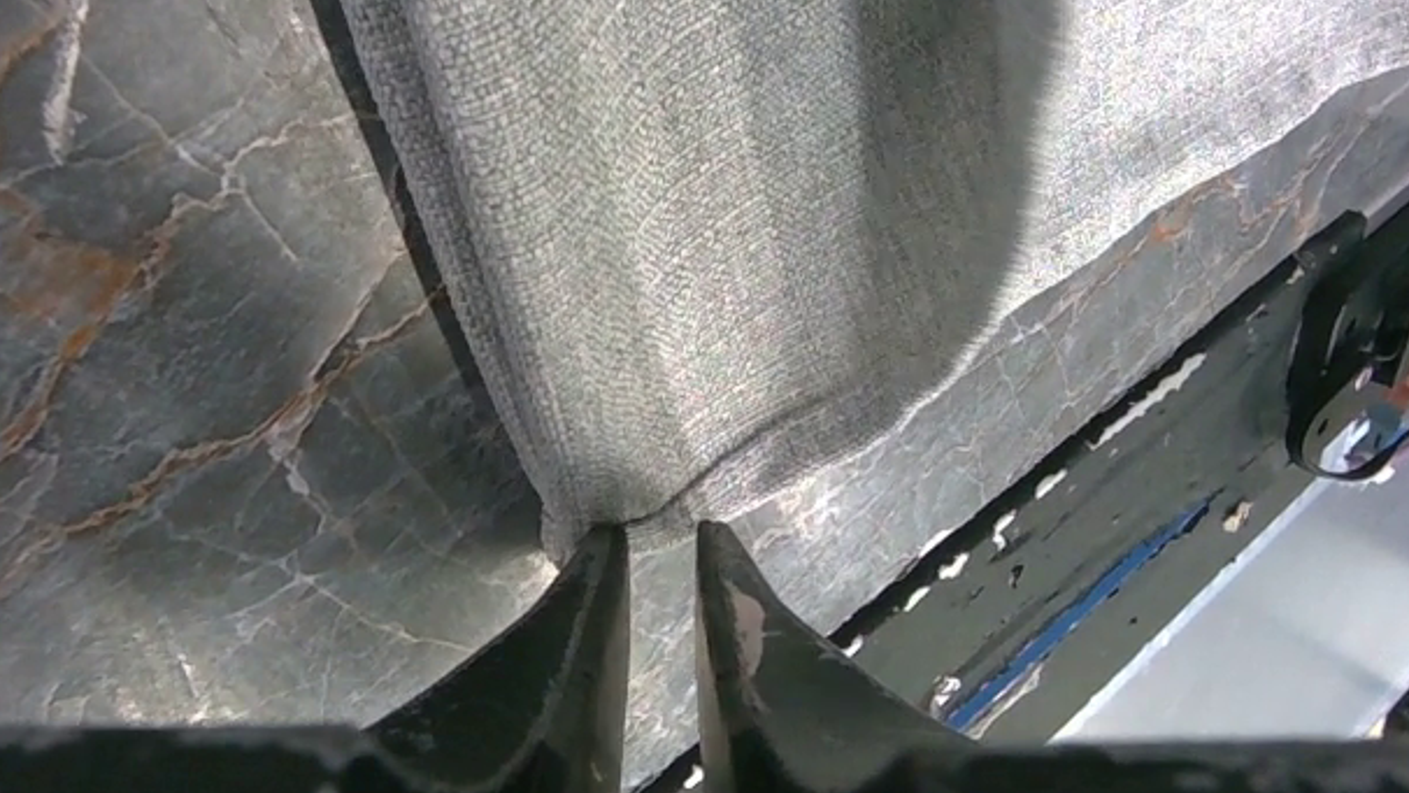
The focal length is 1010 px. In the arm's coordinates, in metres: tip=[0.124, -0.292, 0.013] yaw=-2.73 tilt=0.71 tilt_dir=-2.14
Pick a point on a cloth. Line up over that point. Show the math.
Cloth: at (794, 98)
Going straight down, the gripper lands at: (632, 527)
Offset right in the image ≈ 0.030 m
Offset up in the image ≈ 0.060 m
Image right, in the arm's axes = (cos(yaw), sin(yaw)) = (cos(-2.73), sin(-2.73)) = (-0.916, -0.400)
Image up, in the arm's axes = (-sin(yaw), cos(yaw)) = (0.400, -0.916)
Move = offset right · image right + offset up · image up = 0.030 · (-0.916, -0.400) + 0.060 · (0.400, -0.916) = (-0.003, -0.067) m
New position = tip + move = (0.124, -0.292) + (-0.003, -0.067) = (0.121, -0.359) m
Distance to move = √((-0.003)² + (-0.067)²) = 0.067 m
Lined up to begin with (within 0.02 m)? 0.067 ≥ 0.02, so no
